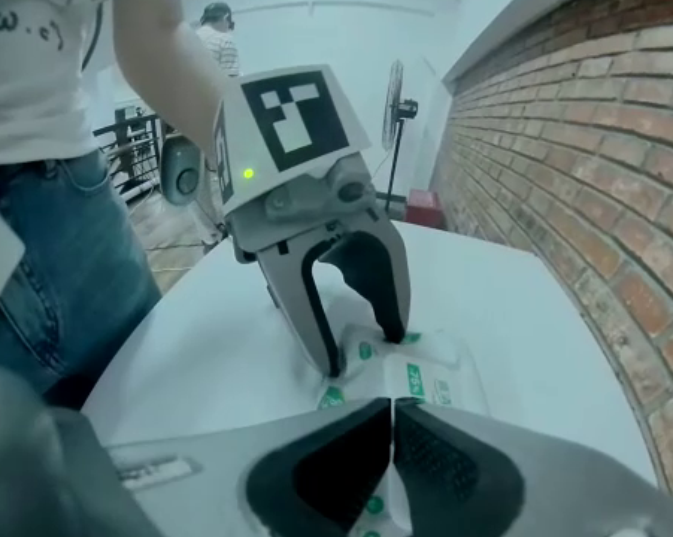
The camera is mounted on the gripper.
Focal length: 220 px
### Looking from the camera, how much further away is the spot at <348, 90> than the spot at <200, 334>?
1841 millimeters

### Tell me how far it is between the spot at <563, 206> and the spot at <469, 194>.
690 millimeters

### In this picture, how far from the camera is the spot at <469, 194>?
941 millimeters

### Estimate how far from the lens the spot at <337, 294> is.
275 millimeters

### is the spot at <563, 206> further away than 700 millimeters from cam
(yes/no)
No

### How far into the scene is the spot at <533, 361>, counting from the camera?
183 millimeters

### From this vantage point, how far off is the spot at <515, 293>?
278 millimeters

